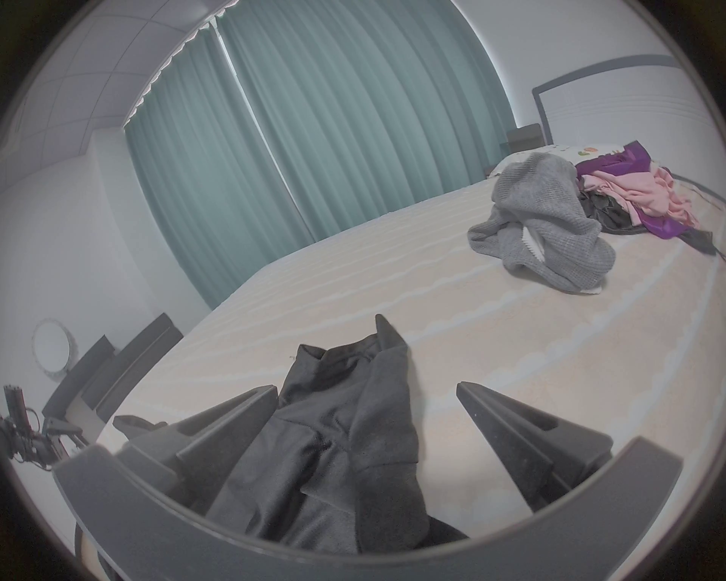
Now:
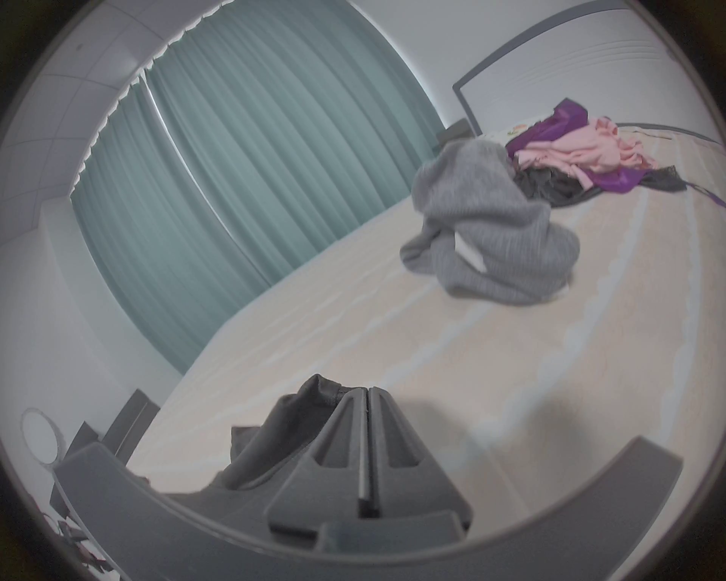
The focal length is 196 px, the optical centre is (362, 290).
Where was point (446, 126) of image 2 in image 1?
[518, 126]
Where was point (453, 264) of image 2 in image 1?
[520, 249]
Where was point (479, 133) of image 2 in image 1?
[550, 142]
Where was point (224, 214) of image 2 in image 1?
[282, 164]
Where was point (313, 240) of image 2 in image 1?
[364, 206]
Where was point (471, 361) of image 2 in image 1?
[524, 319]
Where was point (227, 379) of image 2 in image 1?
[278, 310]
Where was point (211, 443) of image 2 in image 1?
[262, 361]
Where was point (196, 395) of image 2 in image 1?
[238, 321]
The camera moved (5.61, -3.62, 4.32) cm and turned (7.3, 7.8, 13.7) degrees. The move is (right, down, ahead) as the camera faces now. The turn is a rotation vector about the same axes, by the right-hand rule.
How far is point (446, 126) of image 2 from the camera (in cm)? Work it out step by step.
Same point in image 1: (518, 126)
Lens distortion: too large to triangulate
Depth by eye ~ 108.8 cm
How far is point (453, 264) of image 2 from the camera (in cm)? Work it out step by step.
Same point in image 1: (520, 249)
Lens distortion: too large to triangulate
Depth by eye ~ 17.3 cm
